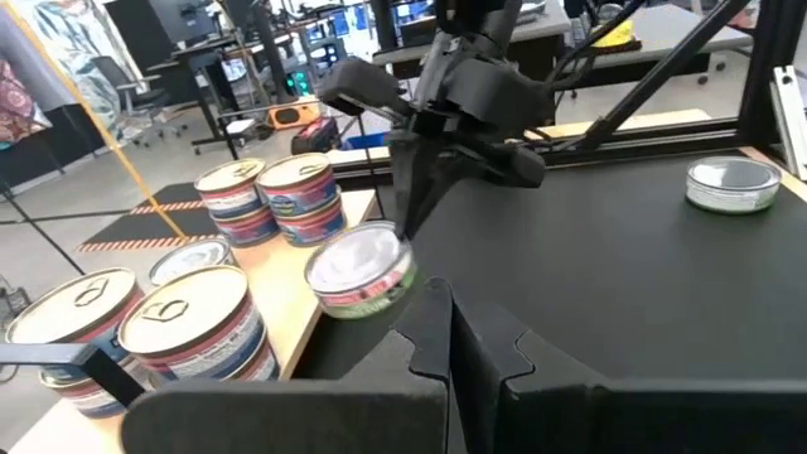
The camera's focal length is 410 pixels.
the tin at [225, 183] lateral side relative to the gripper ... left
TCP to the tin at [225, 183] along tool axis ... 37.3 centimeters
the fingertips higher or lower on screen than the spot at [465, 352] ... higher
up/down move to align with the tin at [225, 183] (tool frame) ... 5.6 centimeters down
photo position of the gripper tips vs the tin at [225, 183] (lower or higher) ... lower
